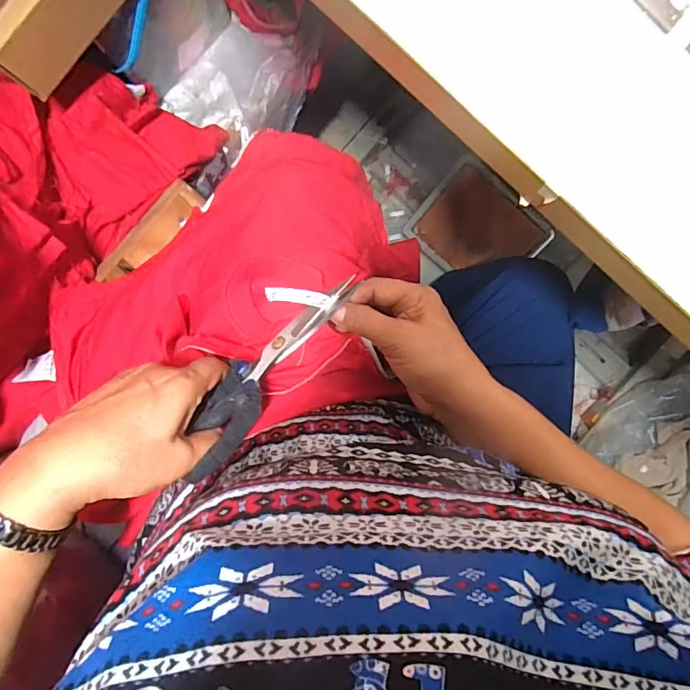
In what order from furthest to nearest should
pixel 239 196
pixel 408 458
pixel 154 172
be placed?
pixel 154 172 → pixel 239 196 → pixel 408 458

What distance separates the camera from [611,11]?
0.970ft

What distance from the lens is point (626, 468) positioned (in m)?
0.93

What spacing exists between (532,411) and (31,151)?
1.705 feet

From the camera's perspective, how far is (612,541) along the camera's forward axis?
0.21m

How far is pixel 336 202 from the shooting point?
494mm

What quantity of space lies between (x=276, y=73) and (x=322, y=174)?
0.734 ft

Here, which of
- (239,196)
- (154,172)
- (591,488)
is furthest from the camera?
(154,172)

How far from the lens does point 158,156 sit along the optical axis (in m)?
0.58

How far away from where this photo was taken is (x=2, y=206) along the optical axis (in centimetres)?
43.6

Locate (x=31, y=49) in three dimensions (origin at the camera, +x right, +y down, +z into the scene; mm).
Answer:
(-272, -257, 428)

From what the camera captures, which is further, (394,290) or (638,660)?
(394,290)

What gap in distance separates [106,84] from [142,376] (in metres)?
0.41

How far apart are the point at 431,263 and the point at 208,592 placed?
869mm

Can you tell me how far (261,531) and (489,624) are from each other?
96 mm

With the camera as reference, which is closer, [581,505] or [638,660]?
[638,660]

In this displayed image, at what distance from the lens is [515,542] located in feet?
0.63

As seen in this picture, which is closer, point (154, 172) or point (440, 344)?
point (440, 344)

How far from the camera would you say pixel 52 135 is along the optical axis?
0.51 metres

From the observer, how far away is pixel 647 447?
92.5cm

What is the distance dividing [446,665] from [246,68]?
0.69 m

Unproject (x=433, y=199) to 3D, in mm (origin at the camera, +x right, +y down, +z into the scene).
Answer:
(177, -287, 935)

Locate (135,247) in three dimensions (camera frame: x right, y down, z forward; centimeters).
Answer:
(-25.2, -11.8, 58.5)
